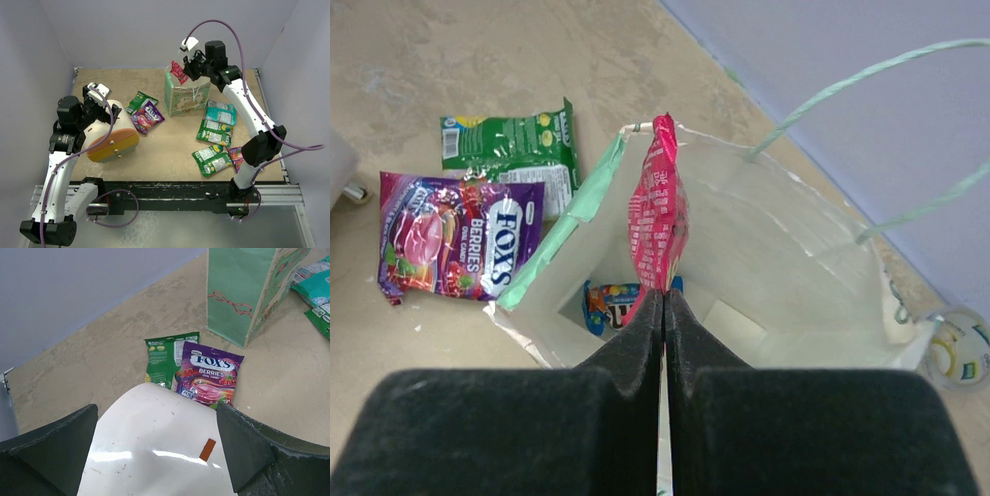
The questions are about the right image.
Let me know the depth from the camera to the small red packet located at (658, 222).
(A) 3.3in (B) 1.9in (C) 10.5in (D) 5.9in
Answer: D
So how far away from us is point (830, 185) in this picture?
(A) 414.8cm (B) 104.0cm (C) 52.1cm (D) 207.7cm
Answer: C
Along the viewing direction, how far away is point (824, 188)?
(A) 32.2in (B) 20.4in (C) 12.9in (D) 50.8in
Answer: B
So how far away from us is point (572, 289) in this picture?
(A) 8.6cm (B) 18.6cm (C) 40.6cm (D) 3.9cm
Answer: C
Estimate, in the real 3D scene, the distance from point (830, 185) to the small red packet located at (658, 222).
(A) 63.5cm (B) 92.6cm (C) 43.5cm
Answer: C
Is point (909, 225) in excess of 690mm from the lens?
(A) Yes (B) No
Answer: B
